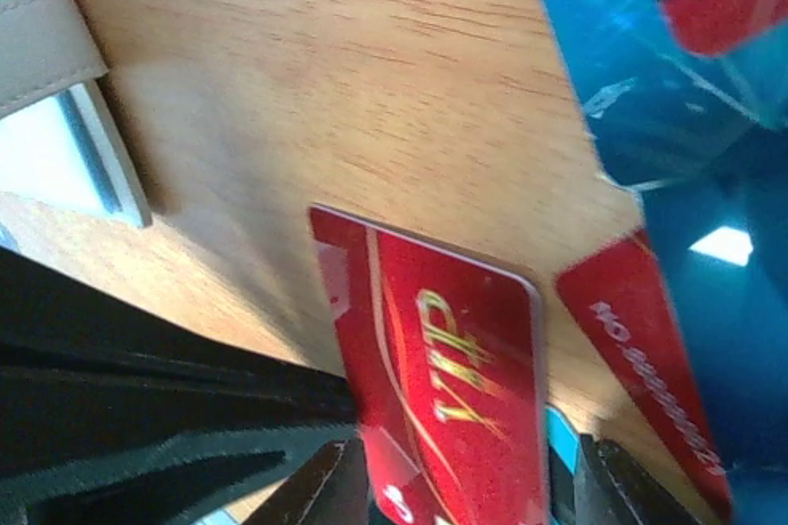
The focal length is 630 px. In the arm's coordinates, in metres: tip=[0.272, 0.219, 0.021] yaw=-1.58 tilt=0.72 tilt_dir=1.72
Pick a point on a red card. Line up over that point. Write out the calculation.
Red card: pixel (437, 327)
Spot straight below the gripper: (521, 426)
Offset right in the picture ≈ -0.018 m
Offset up in the picture ≈ 0.012 m
Picture right, in the arm's axes = (cos(yaw), sin(yaw)) = (cos(-1.58), sin(-1.58)) = (-0.009, -1.000)
Picture up, in the arm's axes = (-sin(yaw), cos(yaw)) = (1.000, -0.009)
Move = offset right · picture right + offset up · picture up = -0.018 · (-0.009, -1.000) + 0.012 · (1.000, -0.009) = (0.012, 0.018) m
Target = tip + move = (0.272, 0.219) + (0.012, 0.018) = (0.284, 0.237) m
Distance to move = √(0.012² + 0.018²) = 0.022 m
Lined up already (within 0.02 m)? 0.022 ≥ 0.02, so no
